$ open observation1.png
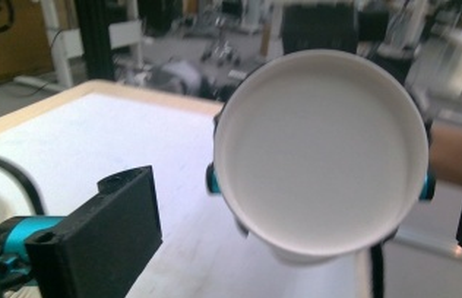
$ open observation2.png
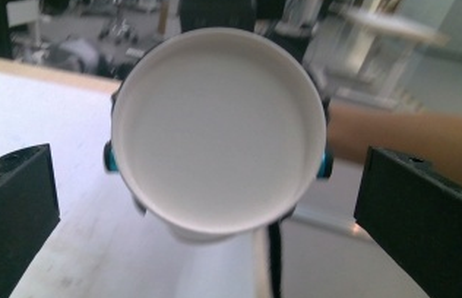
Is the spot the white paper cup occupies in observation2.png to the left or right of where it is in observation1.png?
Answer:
left
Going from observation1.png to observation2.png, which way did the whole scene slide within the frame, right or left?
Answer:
left
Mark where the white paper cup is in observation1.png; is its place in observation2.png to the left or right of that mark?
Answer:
left
